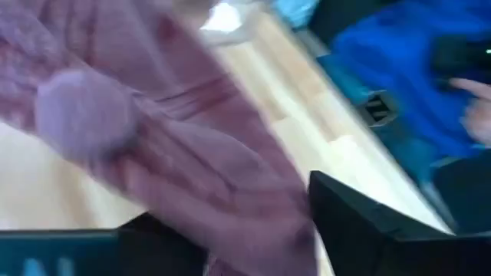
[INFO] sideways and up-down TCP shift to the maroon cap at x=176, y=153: 3.7 cm left and 1.8 cm up.
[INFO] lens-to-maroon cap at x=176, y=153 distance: 9.5 cm.
